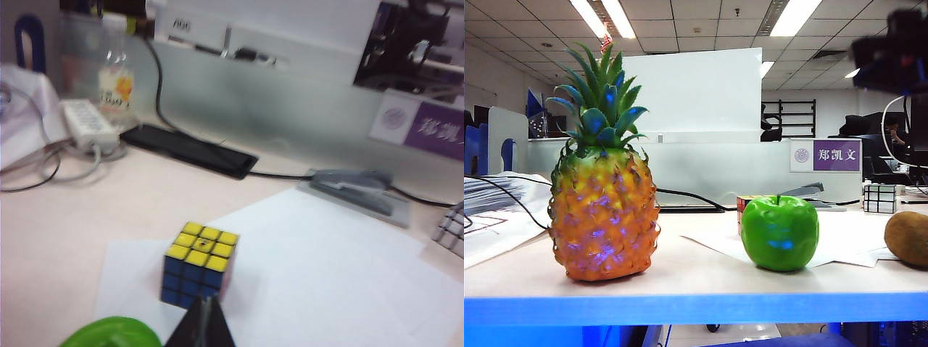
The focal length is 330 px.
Prompt: How far is the bottle at 116,87 to the point at 413,204? Answer in a sentence.
Response: Between the bottle at 116,87 and the point at 413,204, the distance is 22.6 inches.

Prompt: Which is at less depth: the yellow-topped puzzle cube at 199,264 or the bottle at 116,87? Answer in a sentence.
Response: From the camera's viewpoint, the closer of the yellow-topped puzzle cube at 199,264 and the bottle at 116,87 is the yellow-topped puzzle cube.

Prompt: Find the distance between the point at 212,79 and the camera. Answer in a sentence.
Response: From the viewpoint of this photo, the point at 212,79 is 26.1 inches away.

Prompt: So how far away from us is the apple at 112,333 in this picture? Answer in a sentence.
Response: The apple at 112,333 is at a depth of 8.3 inches.

Prompt: Compute the depth of the point at 178,88 in camera coordinates. Answer in a sentence.
Response: From where the picture was taken, the point at 178,88 is about 27.4 inches away.

Prompt: which one is more distant the point at 79,88 or the point at 116,300
Answer in a sentence.
Response: Looking at the point at 79,88 and the point at 116,300, the one further back is the point at 79,88.

Prompt: dist the point at 178,88 to the apple at 112,333? Answer in a sentence.
Response: A string stretched from the point at 178,88 to the apple at 112,333 would measure 22.0 inches.

Prompt: Judging by depth only, is the point at 38,49 nearer to the viewer than the point at 413,204? Return a boolean.
Response: false

